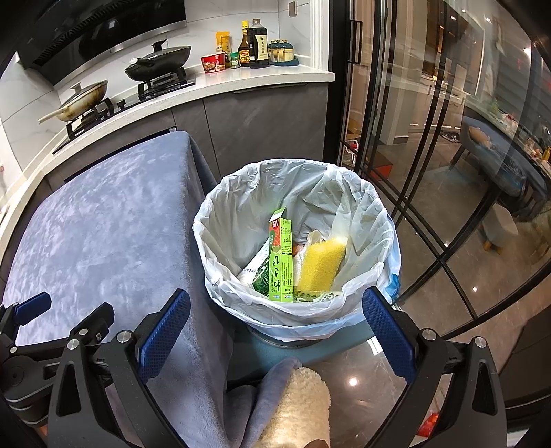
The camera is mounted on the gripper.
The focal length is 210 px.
Input: In this image, is the spot at pixel (115, 195) over 100 mm away from the camera?
Options: No | Yes
Output: Yes
Input: In this image, is the spot at pixel (121, 214) over 400 mm away from the camera?
Options: No | Yes
Output: No
Input: In this image, is the spot at pixel (188, 335) over 90 mm away from the camera?
Options: Yes | No
Output: Yes
